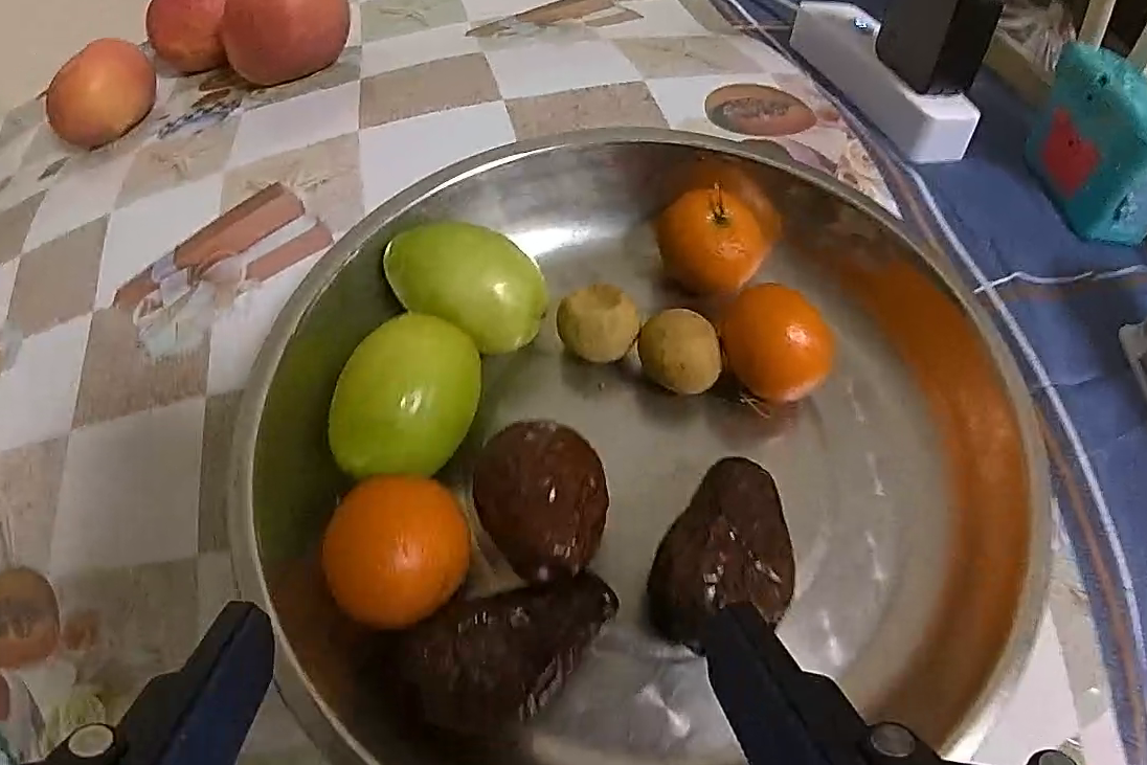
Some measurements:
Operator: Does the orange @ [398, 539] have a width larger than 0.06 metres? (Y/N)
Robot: N.
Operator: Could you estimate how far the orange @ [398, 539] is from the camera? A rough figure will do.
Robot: Roughly 0.15 metres.
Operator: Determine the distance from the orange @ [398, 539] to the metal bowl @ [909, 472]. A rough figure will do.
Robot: roughly 0.16 metres
